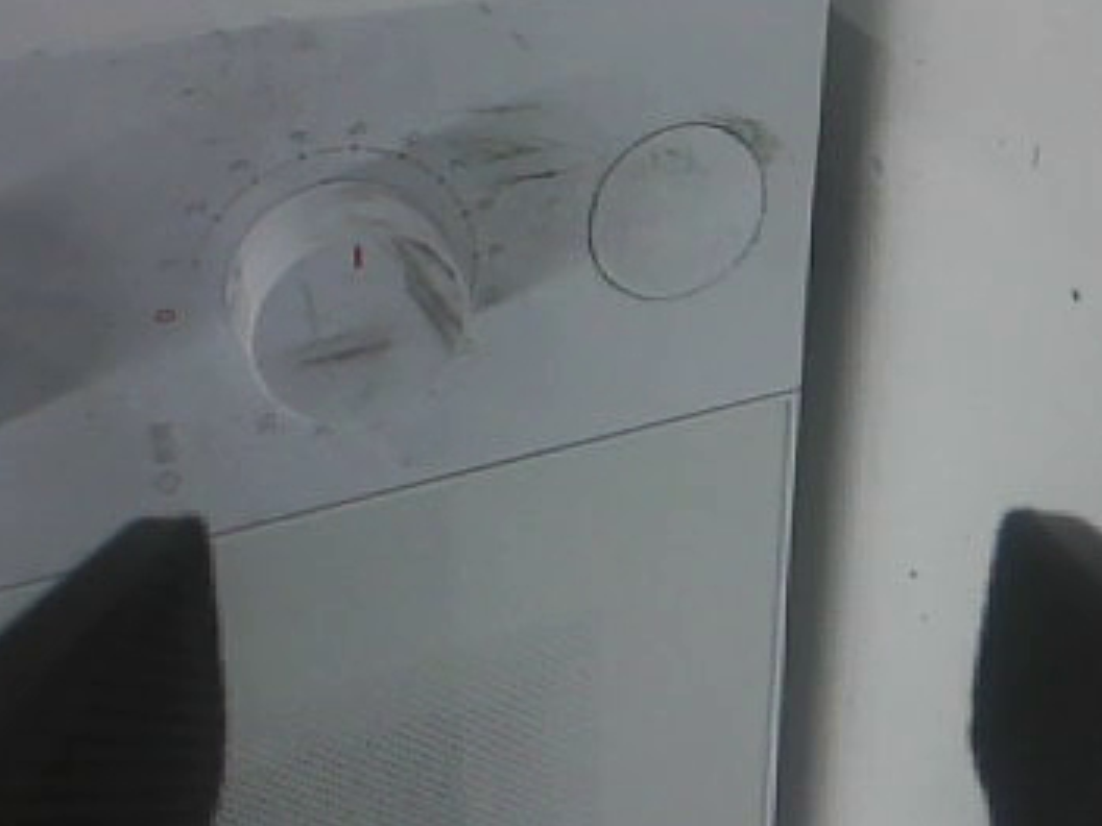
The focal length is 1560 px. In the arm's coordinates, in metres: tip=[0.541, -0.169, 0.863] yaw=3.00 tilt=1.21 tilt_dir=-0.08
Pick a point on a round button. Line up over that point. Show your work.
Round button: at (677, 211)
Where the gripper would land: right of the image
Gap right in the image ≈ -0.145 m
Gap up in the image ≈ -0.037 m
Image right, in the arm's axes = (cos(yaw), sin(yaw)) = (cos(3.00), sin(3.00)) = (-0.990, 0.141)
Image up, in the arm's axes = (-sin(yaw), cos(yaw)) = (-0.141, -0.990)
Move = gap right · image right + gap up · image up = -0.145 · (-0.990, 0.141) + (-0.037) · (-0.141, -0.990) = (0.149, 0.016) m
Target = tip + move = (0.541, -0.169) + (0.149, 0.016) = (0.690, -0.153) m
Length of the move = √(0.149² + 0.016²) = 0.150 m
Lined up before moving (within 0.02 m)? 0.150 ≥ 0.02, so no
